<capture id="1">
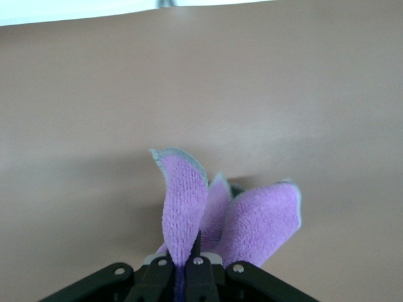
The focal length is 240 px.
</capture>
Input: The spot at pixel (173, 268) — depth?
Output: 11.4 centimeters
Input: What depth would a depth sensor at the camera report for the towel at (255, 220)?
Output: 16.6 centimeters
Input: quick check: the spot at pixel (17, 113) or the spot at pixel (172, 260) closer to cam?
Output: the spot at pixel (172, 260)
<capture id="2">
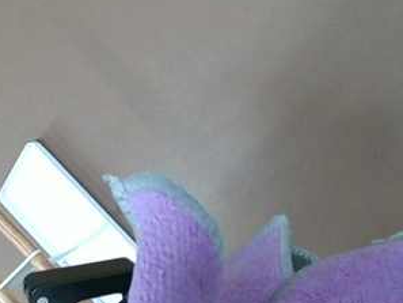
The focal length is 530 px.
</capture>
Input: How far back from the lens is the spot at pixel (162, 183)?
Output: 15.2 centimeters
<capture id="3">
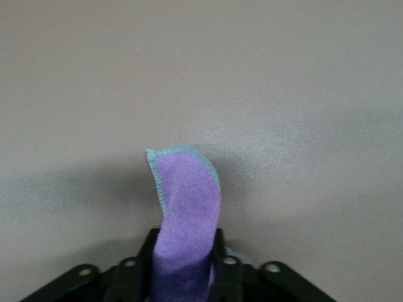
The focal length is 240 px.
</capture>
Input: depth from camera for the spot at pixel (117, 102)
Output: 16.4 centimeters
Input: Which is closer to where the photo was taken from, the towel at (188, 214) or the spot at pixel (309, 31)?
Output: the towel at (188, 214)
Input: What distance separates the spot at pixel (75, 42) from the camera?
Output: 16.8 centimeters
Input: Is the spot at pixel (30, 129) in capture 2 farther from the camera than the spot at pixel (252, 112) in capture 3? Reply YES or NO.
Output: YES
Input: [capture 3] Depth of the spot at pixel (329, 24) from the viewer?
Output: 17.0 centimeters
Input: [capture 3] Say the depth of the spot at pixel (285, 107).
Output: 16.4 centimeters
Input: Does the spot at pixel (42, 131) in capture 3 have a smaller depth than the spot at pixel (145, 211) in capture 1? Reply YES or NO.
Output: YES
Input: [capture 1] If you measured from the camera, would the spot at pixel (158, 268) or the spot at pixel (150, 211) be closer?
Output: the spot at pixel (158, 268)
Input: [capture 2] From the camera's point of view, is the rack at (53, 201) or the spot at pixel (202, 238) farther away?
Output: the rack at (53, 201)
